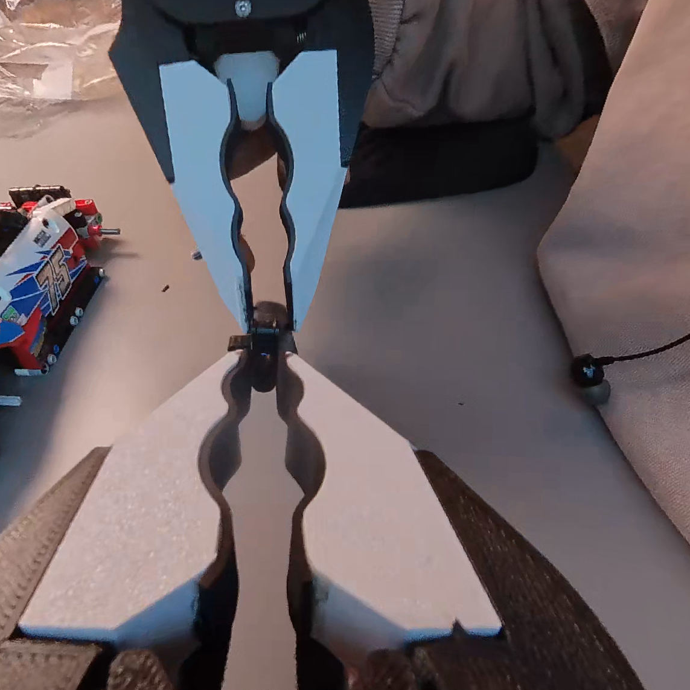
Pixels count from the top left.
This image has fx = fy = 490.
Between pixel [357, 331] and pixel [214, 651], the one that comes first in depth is pixel [214, 651].
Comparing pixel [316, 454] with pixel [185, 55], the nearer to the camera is pixel [316, 454].
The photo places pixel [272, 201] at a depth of 14.7 in.
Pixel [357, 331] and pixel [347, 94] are 4.5 in apart.
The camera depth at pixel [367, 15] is 7.7 in.
